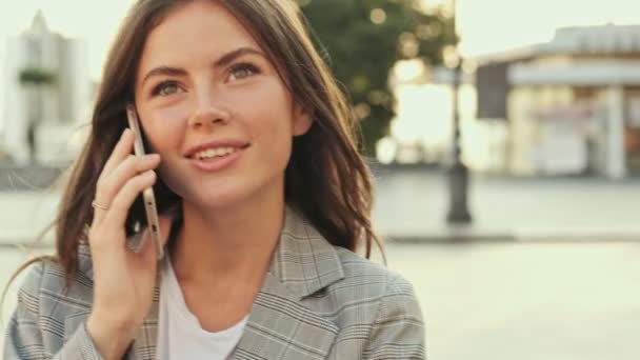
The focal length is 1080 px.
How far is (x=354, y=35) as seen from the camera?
123 feet

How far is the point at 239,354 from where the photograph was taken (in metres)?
1.71

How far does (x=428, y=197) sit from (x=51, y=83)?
2286cm

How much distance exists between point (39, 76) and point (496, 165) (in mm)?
18973

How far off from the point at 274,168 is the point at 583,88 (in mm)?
39234

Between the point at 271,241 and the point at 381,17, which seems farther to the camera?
the point at 381,17

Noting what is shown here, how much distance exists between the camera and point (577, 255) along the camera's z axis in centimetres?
1412

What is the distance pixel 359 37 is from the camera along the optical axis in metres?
37.4

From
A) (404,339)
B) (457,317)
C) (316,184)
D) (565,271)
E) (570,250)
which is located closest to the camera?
(404,339)

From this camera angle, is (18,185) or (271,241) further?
(18,185)

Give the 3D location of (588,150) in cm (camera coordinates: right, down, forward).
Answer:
(978, -109, 3916)

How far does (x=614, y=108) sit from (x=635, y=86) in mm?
1189

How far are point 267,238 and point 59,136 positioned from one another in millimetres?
41088

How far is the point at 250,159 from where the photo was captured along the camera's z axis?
1716mm

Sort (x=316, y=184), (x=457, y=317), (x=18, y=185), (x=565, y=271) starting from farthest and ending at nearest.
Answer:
(x=565, y=271), (x=457, y=317), (x=18, y=185), (x=316, y=184)

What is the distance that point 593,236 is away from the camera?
16.2 meters

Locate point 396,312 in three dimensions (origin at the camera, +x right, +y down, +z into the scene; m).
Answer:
(0.12, 0.21, 1.73)

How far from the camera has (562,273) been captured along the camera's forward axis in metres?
12.0

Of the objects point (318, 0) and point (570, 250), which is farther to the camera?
point (318, 0)

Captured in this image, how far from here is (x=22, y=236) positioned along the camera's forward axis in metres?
16.0

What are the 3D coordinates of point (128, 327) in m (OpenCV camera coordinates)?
(-0.30, 0.23, 1.67)

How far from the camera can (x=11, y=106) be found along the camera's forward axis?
47.4 m

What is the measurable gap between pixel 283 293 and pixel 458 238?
14563 mm
